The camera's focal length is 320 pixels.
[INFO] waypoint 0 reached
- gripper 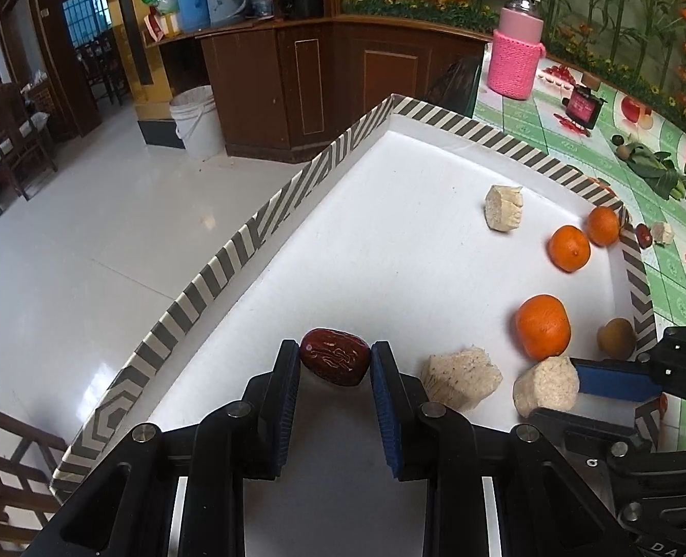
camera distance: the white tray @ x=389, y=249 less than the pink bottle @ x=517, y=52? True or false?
true
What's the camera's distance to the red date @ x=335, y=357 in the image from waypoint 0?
Estimated at 4.5 inches.
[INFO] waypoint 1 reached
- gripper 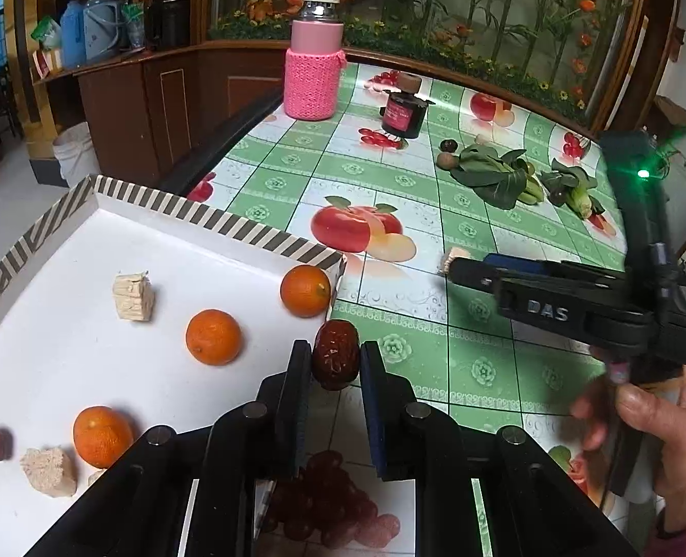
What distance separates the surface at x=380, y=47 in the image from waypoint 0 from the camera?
41.4 inches from the camera.
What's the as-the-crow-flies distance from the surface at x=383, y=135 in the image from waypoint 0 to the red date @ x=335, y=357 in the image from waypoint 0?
Roughly 7.9 inches in a straight line.
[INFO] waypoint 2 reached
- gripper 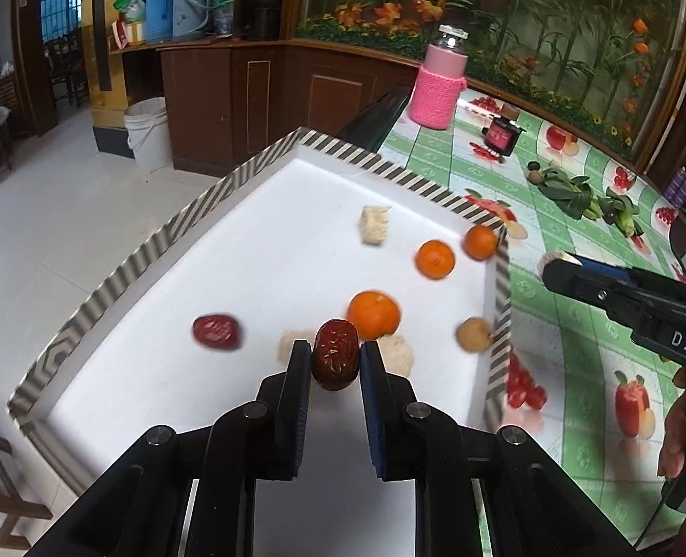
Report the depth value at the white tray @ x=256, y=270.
The white tray @ x=256, y=270 sits about 8.3 inches away.
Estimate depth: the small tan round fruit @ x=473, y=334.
Approximately 7.8 inches.
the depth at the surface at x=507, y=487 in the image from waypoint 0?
2.3 inches, roughly.
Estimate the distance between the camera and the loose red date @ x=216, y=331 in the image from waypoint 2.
6.3 inches from the camera.
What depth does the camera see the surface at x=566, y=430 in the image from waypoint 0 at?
3.7 inches or so.
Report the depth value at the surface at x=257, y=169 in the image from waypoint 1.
That's 12.1 inches.
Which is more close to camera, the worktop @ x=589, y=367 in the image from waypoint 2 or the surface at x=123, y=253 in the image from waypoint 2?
That would be the worktop @ x=589, y=367 in the image from waypoint 2.
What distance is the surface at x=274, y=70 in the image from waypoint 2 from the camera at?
It's roughly 46.2 inches from the lens.
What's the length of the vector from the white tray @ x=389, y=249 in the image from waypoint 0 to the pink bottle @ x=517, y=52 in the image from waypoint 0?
Somewhere around 16.3 inches.
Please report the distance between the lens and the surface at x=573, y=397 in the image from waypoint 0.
Somewhere near 4.3 inches.
